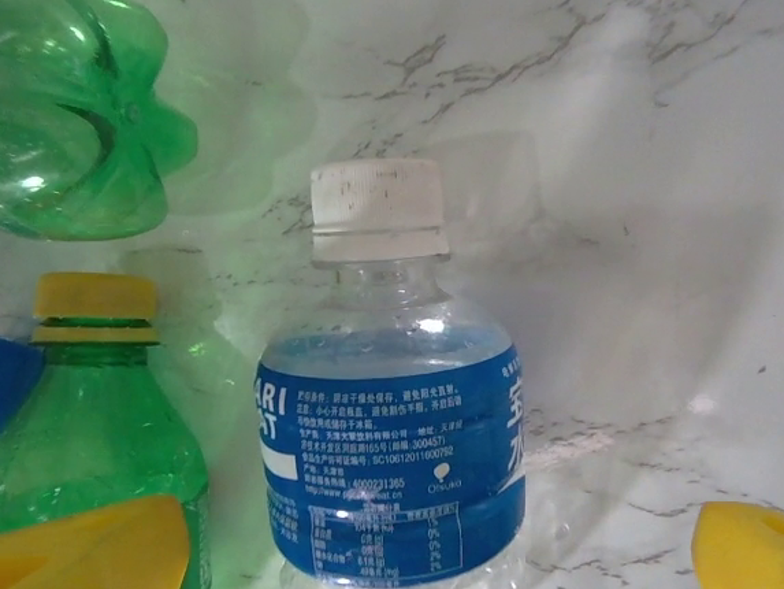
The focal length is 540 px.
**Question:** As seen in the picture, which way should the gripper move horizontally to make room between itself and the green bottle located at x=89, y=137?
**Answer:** Right.

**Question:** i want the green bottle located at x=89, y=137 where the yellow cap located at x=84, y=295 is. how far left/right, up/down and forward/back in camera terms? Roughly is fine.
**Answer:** 2 cm left, then 3 cm down, then 3 cm forward.

